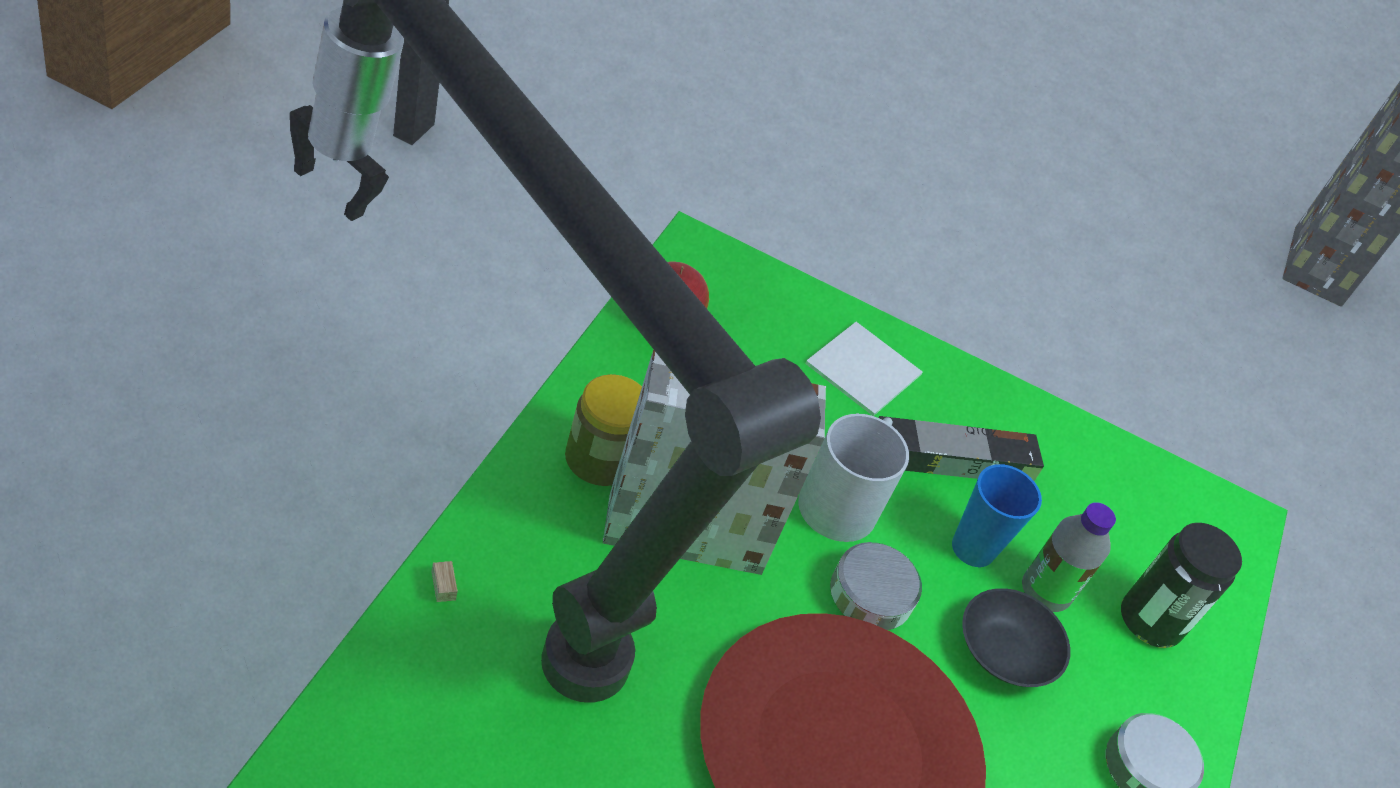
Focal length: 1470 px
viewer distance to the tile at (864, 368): 1.64 m
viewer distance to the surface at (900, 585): 1.42 m
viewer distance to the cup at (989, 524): 1.44 m
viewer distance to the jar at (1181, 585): 1.41 m
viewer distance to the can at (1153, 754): 1.35 m
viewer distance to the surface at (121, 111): 2.93 m
